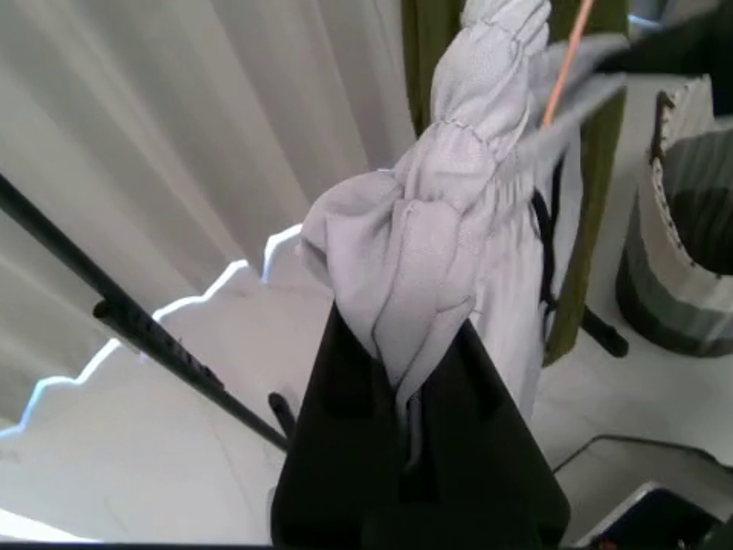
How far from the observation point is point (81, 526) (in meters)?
1.168

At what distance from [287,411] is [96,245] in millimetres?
641

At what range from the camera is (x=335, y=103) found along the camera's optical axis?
1272 millimetres

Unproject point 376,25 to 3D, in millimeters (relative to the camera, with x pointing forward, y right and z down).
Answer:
(1188, 22, -600)

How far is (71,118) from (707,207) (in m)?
1.434

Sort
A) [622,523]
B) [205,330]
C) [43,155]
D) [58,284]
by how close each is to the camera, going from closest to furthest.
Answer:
1. [622,523]
2. [43,155]
3. [58,284]
4. [205,330]

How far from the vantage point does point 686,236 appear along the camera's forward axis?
125.5cm

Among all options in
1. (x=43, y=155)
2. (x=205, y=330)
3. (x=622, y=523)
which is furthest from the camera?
(x=205, y=330)

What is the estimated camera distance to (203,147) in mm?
1189

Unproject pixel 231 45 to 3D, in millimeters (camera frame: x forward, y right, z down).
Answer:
(1052, -293, -496)

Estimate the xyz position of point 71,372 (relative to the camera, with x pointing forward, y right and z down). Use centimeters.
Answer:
(139.2, -86.1, 28.3)

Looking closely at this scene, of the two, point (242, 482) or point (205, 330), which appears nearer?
point (242, 482)

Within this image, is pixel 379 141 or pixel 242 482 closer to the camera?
pixel 242 482

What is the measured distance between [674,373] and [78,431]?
1.497 meters

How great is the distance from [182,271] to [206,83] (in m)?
0.555

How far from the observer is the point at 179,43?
1004 millimetres

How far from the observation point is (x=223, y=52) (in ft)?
3.463

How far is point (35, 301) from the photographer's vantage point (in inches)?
46.65

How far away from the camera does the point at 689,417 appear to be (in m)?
1.059

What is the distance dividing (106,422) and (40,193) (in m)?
0.643

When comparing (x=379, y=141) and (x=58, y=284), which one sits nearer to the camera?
(x=58, y=284)

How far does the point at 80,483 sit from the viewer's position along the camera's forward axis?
1.232 meters

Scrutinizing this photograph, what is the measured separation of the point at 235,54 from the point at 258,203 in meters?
0.443
